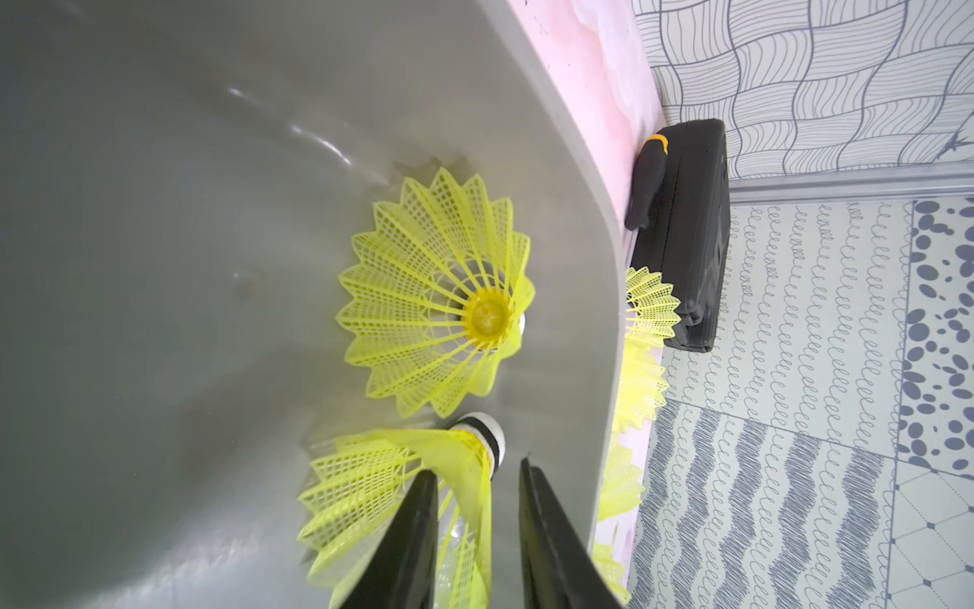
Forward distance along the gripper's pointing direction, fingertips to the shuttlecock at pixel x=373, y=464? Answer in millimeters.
16 mm

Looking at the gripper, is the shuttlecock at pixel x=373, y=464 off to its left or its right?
left

